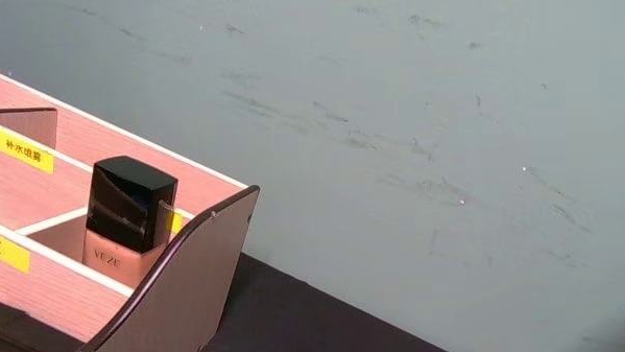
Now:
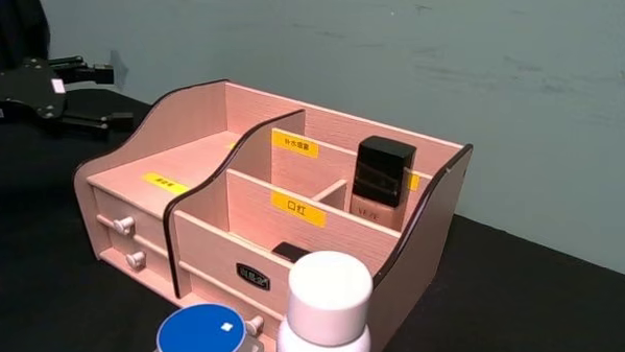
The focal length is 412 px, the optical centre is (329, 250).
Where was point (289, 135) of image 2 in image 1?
[14, 136]
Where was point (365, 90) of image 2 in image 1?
[166, 106]
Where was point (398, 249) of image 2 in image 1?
[121, 315]
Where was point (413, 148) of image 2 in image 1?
[173, 180]
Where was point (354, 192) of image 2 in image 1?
[88, 227]
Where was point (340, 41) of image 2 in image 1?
[139, 43]
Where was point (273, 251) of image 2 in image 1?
out of view
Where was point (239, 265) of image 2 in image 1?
out of view
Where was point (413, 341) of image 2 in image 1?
out of view
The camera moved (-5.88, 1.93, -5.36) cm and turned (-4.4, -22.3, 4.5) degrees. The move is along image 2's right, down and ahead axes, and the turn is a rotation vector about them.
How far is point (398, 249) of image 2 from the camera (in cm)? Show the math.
Same point in image 1: (121, 315)
Lens distortion: small
Without the rotation = (121, 315) rotated by (4.4, 22.3, -4.5) degrees = (301, 286)
Disparity in x = 301 - 398 = -97 px
Pixels from centre = 301 - 329 = -28 px
Depth = (focal length · move right - pixels from centre · move ahead) / disparity = (412 · (-5.88) - (-28) · (-5.36)) / (-97) = (-2422.56 - 150.08) / (-97) = -2572.64 / (-97) = 26.5 cm
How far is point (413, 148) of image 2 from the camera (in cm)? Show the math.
Same point in image 1: (173, 180)
Lens distortion: small
Without the rotation = (173, 180) rotated by (4.4, 22.3, -4.5) degrees = (333, 158)
Disparity in x = 333 - 413 = -80 px
Pixels from centre = 333 - 329 = 4 px
Depth = (focal length · move right - pixels from centre · move ahead) / disparity = (412 · (-5.88) - 4 · (-5.36)) / (-80) = (-2422.56 - (-21.44)) / (-80) = -2401.12 / (-80) = 30.0 cm
